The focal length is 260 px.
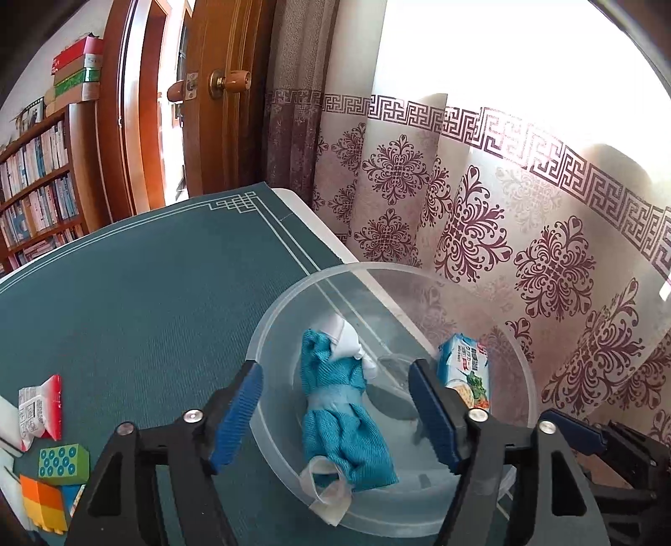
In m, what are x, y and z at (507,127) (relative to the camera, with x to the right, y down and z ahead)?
(0.160, -0.158, 0.166)

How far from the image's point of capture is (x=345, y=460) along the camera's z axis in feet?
0.343

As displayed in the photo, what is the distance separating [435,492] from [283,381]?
135mm

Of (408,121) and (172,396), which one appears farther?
(408,121)

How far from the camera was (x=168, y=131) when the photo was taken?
67.99 inches

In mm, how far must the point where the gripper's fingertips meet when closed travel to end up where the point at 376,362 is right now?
83

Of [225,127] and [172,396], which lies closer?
[172,396]

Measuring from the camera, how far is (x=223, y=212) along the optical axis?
35.0cm

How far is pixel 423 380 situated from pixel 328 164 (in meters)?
0.635

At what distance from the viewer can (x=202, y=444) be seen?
2.46 inches

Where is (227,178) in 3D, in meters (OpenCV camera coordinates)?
(-0.276, -0.294, 0.562)

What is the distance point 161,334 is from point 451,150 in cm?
40.7

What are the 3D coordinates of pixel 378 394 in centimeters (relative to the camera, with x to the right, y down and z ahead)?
(3.1, 7.5, 18.4)

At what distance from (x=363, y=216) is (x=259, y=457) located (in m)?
0.476

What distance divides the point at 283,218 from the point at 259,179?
559 millimetres

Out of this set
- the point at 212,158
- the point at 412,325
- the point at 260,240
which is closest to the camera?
the point at 412,325

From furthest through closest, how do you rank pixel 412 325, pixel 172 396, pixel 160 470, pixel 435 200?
pixel 435 200 > pixel 412 325 > pixel 172 396 > pixel 160 470

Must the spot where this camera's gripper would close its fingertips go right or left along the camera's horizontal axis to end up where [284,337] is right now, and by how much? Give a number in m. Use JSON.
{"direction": "left", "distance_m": 0.039}

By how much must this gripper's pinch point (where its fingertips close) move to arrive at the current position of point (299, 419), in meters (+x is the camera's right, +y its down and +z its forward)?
(-0.026, 0.049, 0.031)

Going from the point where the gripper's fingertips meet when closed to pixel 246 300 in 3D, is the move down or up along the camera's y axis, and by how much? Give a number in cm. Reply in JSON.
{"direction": "up", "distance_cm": 3.0}

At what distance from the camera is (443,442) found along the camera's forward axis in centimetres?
7.1

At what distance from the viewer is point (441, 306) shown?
0.248 metres

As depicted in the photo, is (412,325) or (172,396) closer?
(172,396)

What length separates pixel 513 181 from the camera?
0.192 meters

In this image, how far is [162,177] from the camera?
169.9 centimetres

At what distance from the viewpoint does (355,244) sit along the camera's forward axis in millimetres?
569

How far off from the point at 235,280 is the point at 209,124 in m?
0.386
